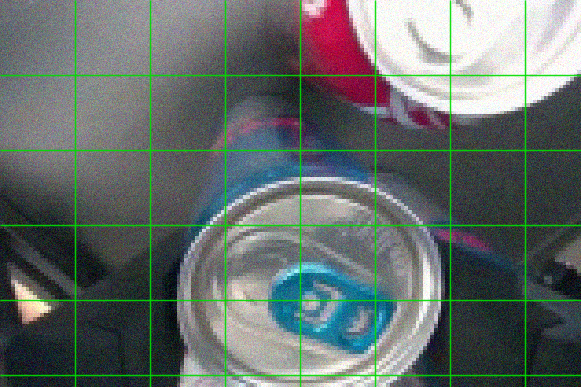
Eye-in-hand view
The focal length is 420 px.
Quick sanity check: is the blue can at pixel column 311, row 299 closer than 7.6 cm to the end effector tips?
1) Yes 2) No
1)
